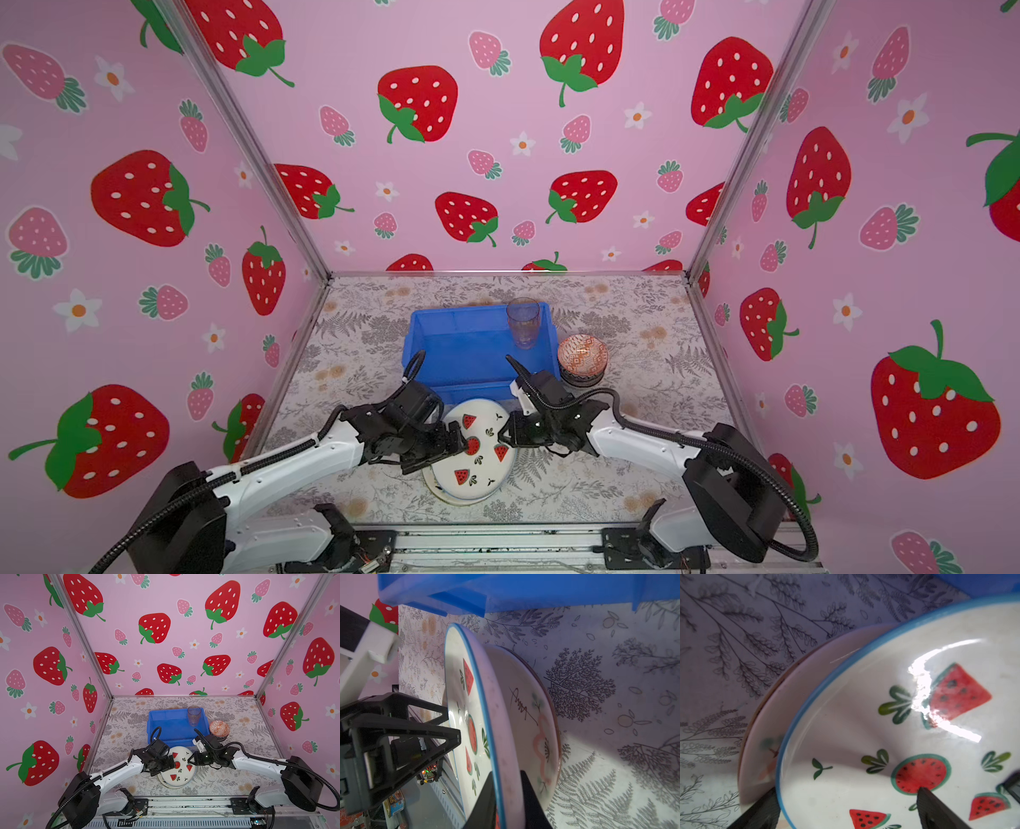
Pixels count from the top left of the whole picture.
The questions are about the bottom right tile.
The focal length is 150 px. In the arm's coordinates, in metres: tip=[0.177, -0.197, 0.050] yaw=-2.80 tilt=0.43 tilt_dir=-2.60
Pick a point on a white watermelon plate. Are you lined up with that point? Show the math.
White watermelon plate: at (941, 648)
Going straight down, the gripper lands at: (844, 787)
Gap right in the image ~ 0.035 m
Gap up in the image ~ 0.082 m
Image right, in the arm's axes = (cos(yaw), sin(yaw)) = (cos(-2.80), sin(-2.80)) = (-0.942, -0.335)
Image up, in the arm's axes = (-sin(yaw), cos(yaw)) = (0.335, -0.942)
Move = gap right * image right + gap up * image up = 0.035 * (-0.942, -0.335) + 0.082 * (0.335, -0.942) = (-0.005, -0.089) m
Target = tip + move = (0.177, -0.197) + (-0.005, -0.089) = (0.172, -0.286) m
Length of the move = sqrt((-0.005)**2 + (-0.089)**2) = 0.089 m
Lined up (within 0.02 m)? 0.089 >= 0.02, so no
